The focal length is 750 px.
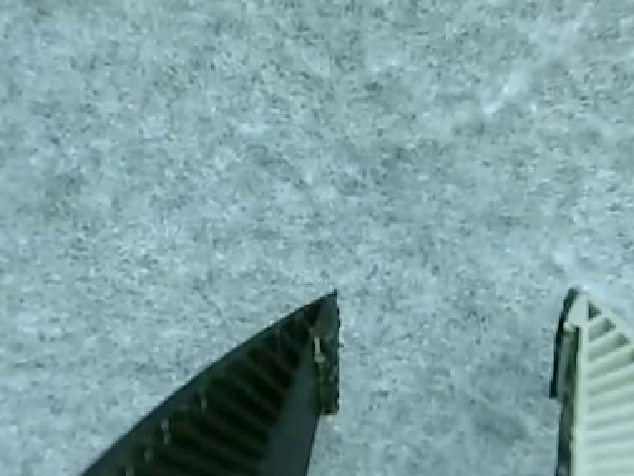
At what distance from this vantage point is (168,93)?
14.0 centimetres

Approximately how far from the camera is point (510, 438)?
0.494 feet

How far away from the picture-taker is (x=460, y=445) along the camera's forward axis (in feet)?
0.497

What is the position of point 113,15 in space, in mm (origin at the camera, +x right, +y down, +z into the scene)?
(-36, -40, 138)

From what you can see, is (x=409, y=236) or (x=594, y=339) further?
(x=409, y=236)

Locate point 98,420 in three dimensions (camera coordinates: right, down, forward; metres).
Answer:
(-0.043, 0.036, 0.155)

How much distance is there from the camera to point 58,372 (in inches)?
6.03

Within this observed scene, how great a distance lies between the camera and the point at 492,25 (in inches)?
5.24

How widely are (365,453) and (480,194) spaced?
5.7 cm

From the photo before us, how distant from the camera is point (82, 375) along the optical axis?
6.02 inches

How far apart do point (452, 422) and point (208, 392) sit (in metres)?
0.064

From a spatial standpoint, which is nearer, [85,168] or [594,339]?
[594,339]

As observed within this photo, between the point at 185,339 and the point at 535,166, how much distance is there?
7.5 centimetres

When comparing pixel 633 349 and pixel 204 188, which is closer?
pixel 633 349

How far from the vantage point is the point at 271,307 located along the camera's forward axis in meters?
0.147

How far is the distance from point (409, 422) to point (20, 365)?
0.253 feet

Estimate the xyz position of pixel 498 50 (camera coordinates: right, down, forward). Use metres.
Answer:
(0.033, -0.034, 0.134)

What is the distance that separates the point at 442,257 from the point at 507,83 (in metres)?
0.035

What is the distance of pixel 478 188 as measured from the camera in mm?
140

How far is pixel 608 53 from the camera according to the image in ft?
0.435

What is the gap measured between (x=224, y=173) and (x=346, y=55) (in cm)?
3.2
